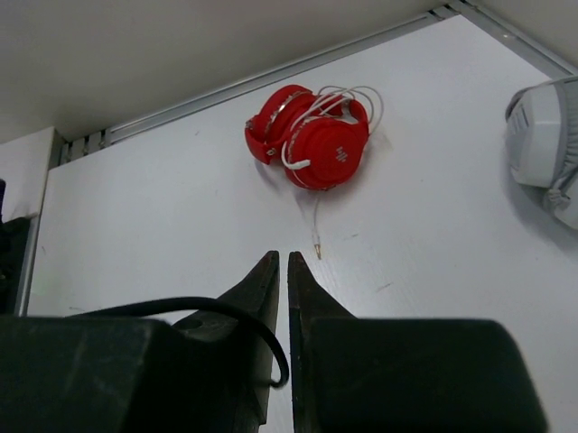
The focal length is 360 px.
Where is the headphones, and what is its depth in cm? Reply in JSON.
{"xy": [318, 133], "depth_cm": 36.7}
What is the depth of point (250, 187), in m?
0.440
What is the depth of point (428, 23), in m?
0.590
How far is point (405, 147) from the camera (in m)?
0.428
